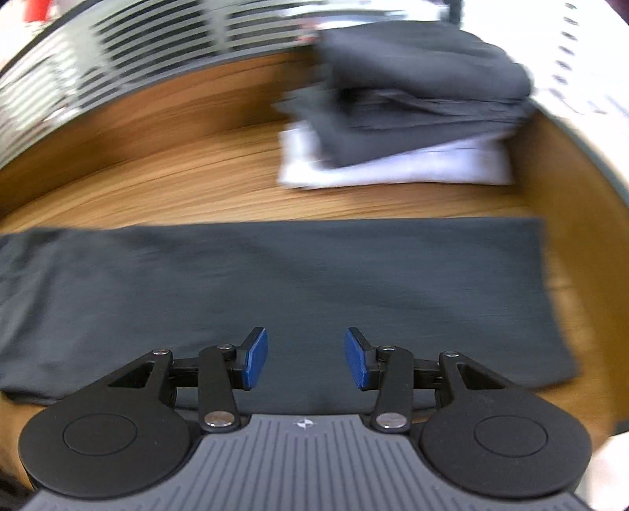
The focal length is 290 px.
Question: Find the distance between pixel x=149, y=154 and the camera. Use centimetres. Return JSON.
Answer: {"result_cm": 47.6}

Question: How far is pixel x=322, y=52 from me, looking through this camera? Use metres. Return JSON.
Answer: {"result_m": 0.212}

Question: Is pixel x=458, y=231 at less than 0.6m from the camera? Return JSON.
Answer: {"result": true}

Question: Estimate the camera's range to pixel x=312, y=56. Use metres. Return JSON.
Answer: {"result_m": 0.391}

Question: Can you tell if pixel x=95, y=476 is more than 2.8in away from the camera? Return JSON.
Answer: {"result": false}

